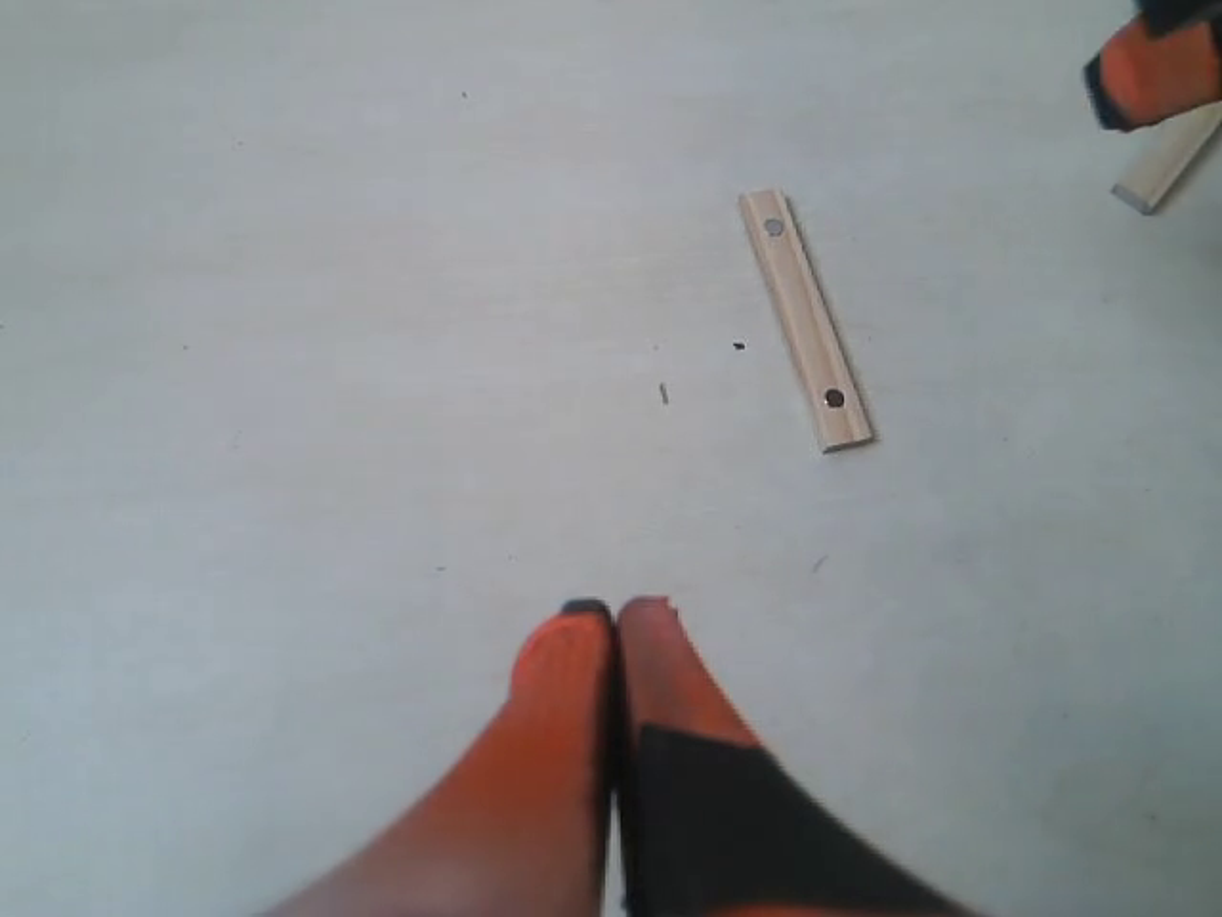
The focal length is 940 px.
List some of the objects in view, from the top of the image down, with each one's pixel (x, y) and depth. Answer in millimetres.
1. wooden strip: [1175, 146], 412 mm
2. wooden strip: [820, 363], 358 mm

